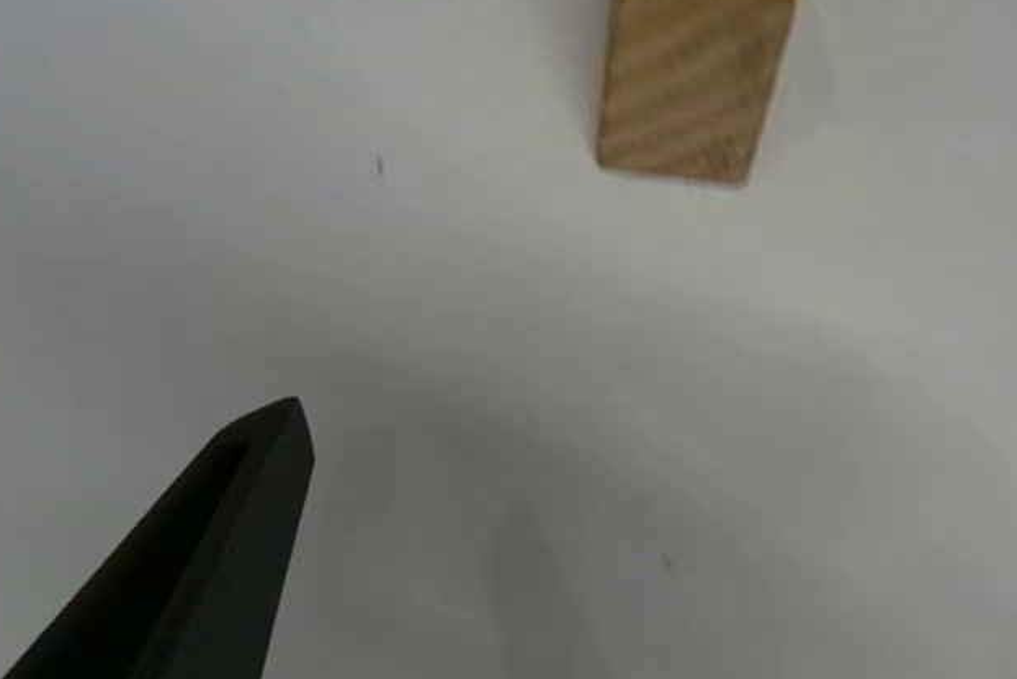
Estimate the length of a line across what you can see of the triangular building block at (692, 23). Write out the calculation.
Actual span ~ 2.6 cm
Opposite edges: (608, 16), (789, 33)
Apparent span = sqrt((789 - 608)**2 + (33 - 16)**2) = 182 px
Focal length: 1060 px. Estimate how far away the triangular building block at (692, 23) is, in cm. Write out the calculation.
Depth = focal length * actual span / apparent span = 1060 * 2.6 / 182 = 15.1 cm
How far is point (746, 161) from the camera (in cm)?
16.8
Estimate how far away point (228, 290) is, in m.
0.168
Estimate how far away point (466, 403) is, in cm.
17.5
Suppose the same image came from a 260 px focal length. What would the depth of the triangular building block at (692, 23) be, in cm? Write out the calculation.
Depth = focal length * actual span / apparent span = 260 * 2.6 / 182 = 3.7 cm
